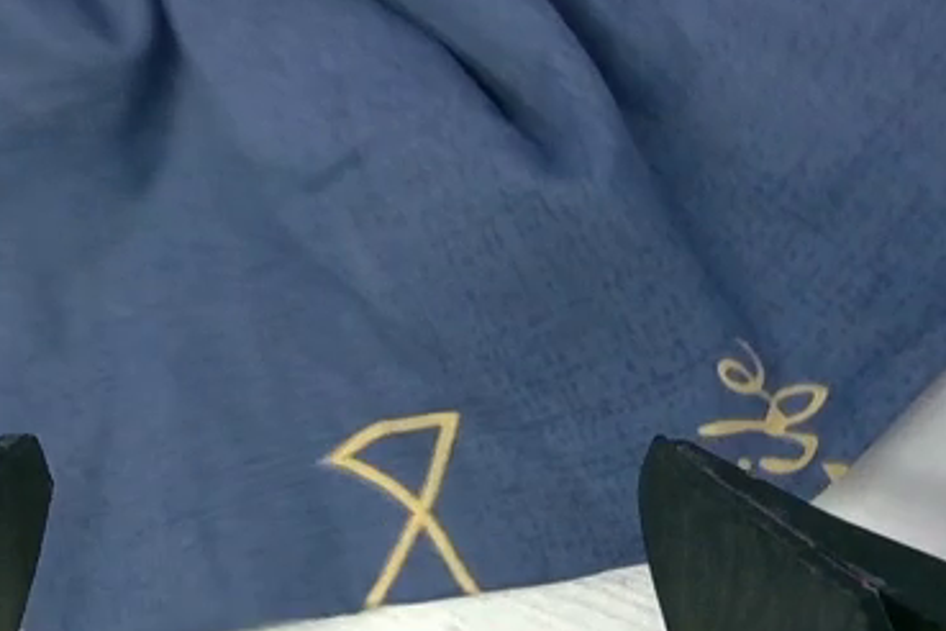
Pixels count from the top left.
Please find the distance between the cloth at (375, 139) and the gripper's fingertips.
roughly 13.4 cm
